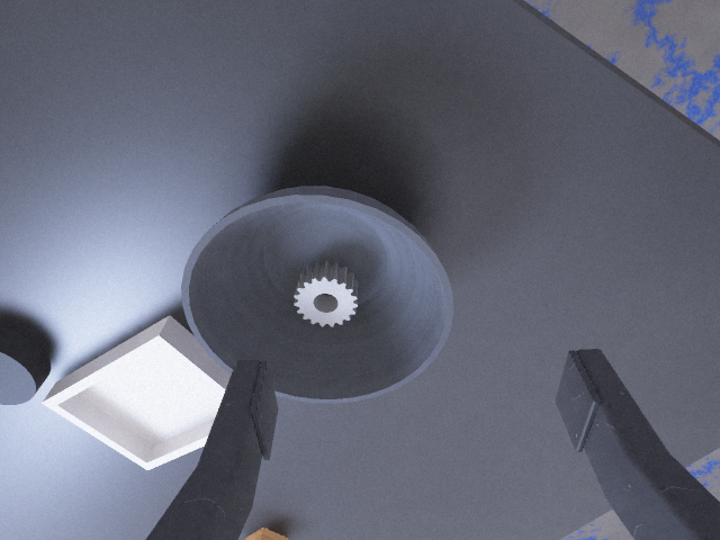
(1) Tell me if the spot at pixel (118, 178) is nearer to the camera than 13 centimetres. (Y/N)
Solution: N
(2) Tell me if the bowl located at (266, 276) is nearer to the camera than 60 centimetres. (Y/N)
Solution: Y
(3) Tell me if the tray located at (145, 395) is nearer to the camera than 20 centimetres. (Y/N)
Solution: N
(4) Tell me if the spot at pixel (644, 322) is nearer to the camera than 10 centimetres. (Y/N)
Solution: N
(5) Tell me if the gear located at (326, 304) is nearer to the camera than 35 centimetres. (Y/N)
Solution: Y
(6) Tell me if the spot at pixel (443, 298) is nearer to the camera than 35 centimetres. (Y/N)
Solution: Y
